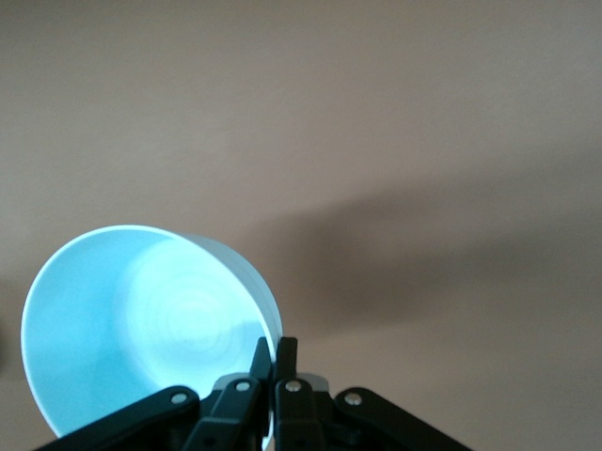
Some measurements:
the spot at pixel (561, 258) observed depth: 0.321 meters
the spot at pixel (561, 258)–the spot at pixel (301, 360) distance: 0.257 meters
the spot at pixel (366, 382) camera distance: 0.360 meters
